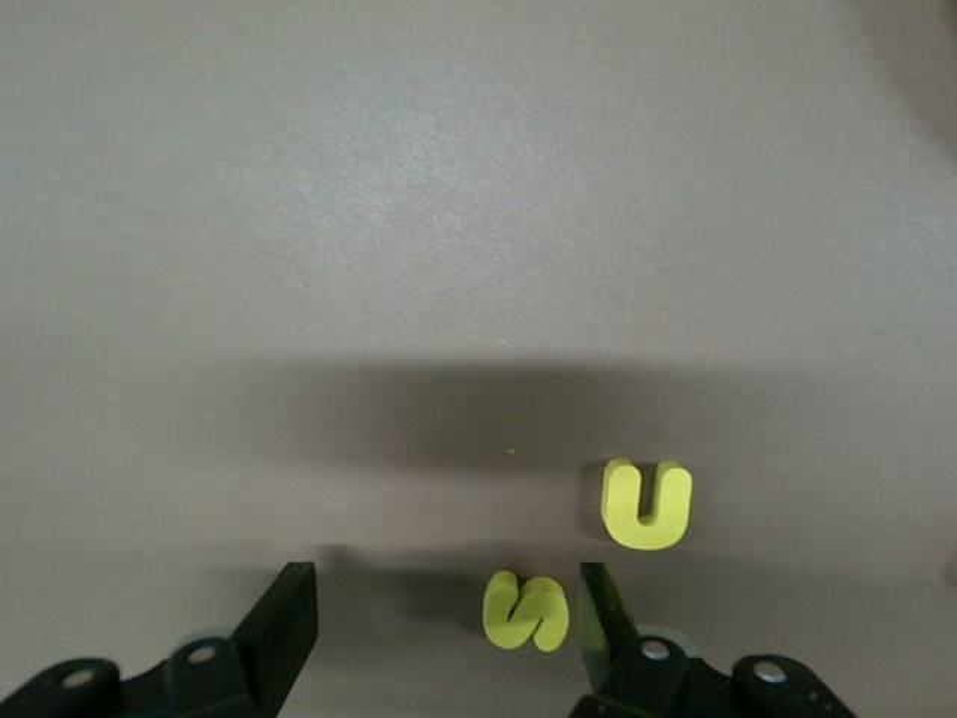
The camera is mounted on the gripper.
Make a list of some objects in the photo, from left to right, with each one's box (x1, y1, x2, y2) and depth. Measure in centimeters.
1. yellow foam letter: [483, 570, 570, 652]; 16.4 cm
2. yellow foam letter: [601, 459, 692, 550]; 16.1 cm

